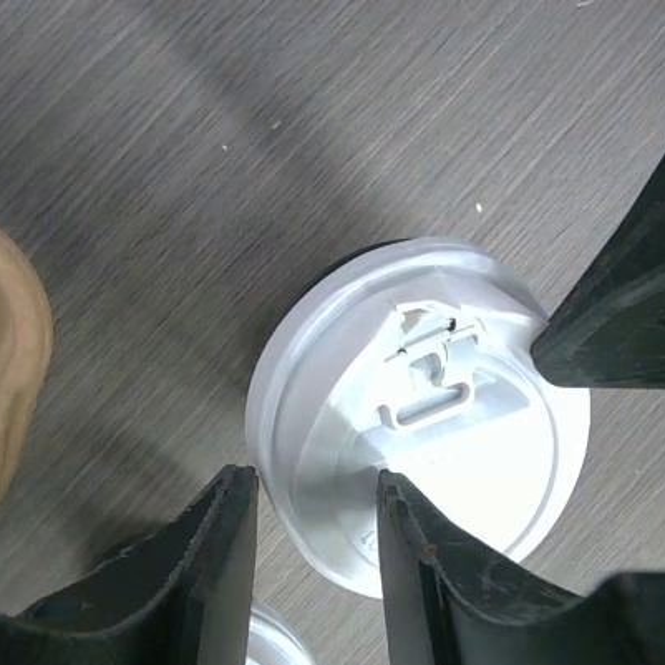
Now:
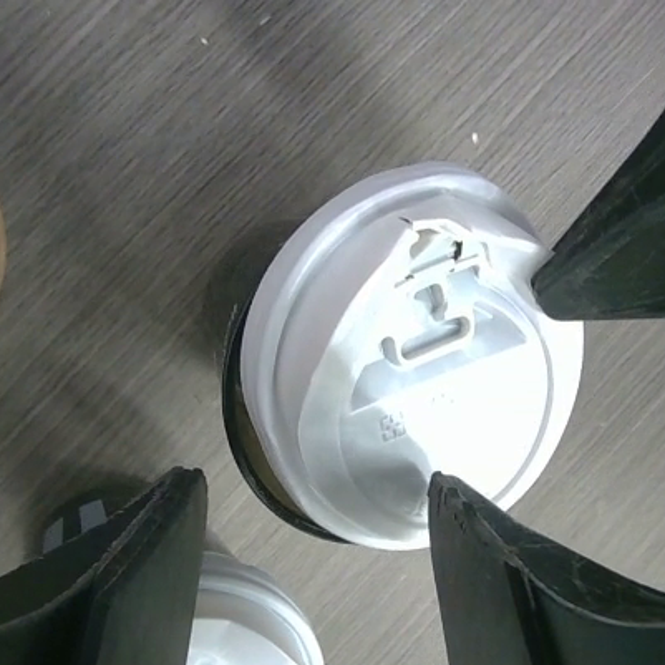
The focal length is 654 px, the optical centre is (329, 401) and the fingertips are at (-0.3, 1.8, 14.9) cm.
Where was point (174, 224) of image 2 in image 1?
[204, 302]
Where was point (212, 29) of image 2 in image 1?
[231, 137]
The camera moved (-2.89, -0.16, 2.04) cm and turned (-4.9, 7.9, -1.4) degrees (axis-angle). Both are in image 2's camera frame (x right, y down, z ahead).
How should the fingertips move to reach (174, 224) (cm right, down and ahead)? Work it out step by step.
In image 1: (204, 302)
Lens distortion: small
Corrected for the turn = (204, 302) rotated by (4.9, -7.9, 1.4) degrees = (108, 235)
Shift in x = 108 - 174 = -66 px
Pixels from centre = 108 - 329 = -221 px
Depth = (focal length * move right - pixels from centre * move ahead) / shift = (654 * (-2.89) - (-221) * 2.04) / (-66) = (-1890.06 - (-450.84)) / (-66) = -1439.22 / (-66) = 21.8 cm
Right of the camera = (x - centre x) * depth / focal length = (174 - 329) * 21.8 / 654 = -5.2 cm
Down from the camera = (y - centre y) * depth / focal length = (224 - 401) * 21.8 / 654 = -5.9 cm
From the fingertips = (right, down, depth) - fingertips = (-5.2, -5.9, 21.8) - (-0.3, 1.8, 14.9) = (-4.9, -7.7, 6.9) cm
Between the fingers? no
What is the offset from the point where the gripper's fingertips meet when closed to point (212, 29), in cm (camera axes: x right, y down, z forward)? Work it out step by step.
In image 1: (231, 137)
Lens distortion: small
Corrected for the turn = (231, 137) rotated by (4.9, -7.9, 1.4) degrees = (138, 56)
Shift in x = 138 - 212 = -74 px
Pixels from centre = 138 - 329 = -191 px
Depth = (focal length * move right - pixels from centre * move ahead) / shift = (654 * (-2.89) - (-191) * 2.04) / (-74) = (-1890.06 - (-389.64)) / (-74) = -1500.42 / (-74) = 20.3 cm
Right of the camera ~ -3.7 cm
Down from the camera ~ -11.7 cm
From the fingertips = (right, down, depth) - fingertips = (-3.7, -11.7, 20.3) - (-0.3, 1.8, 14.9) = (-3.4, -13.5, 5.4) cm
Between the fingers? no
